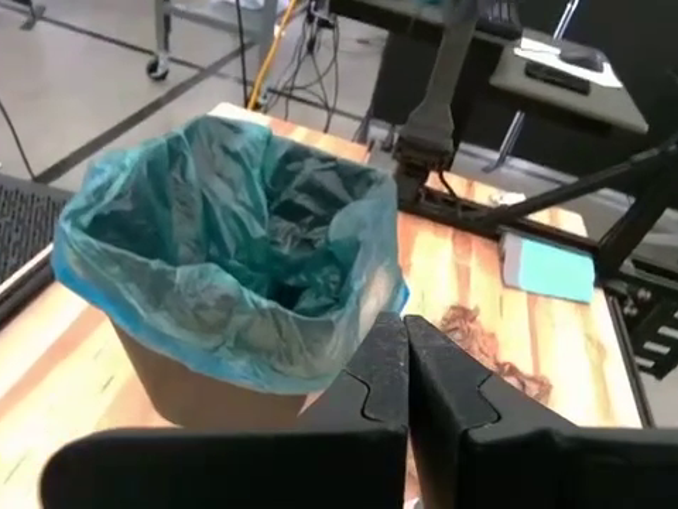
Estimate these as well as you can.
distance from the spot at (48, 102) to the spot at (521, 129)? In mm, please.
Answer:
About 2496mm apart.
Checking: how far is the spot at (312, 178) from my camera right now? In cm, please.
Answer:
41.7cm or so.
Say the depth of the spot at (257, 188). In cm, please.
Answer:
I'd say 41.6cm.
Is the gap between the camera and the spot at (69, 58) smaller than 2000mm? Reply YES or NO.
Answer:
NO
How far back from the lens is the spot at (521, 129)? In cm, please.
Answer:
The camera is 256.5cm from the spot at (521, 129).
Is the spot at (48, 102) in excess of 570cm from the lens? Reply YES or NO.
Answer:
NO
